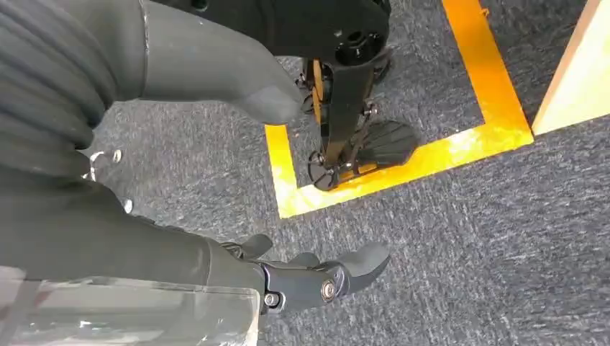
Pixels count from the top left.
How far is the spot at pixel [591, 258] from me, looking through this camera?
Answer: 49.7 cm
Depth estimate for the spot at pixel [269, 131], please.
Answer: 85.1 cm
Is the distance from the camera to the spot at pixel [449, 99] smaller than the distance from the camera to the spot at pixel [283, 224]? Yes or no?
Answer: yes
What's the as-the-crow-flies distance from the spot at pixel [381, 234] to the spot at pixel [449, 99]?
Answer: 31.4 cm
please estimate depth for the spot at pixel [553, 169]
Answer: 54.0 cm
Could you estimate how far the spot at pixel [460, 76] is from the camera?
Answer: 64.1 cm
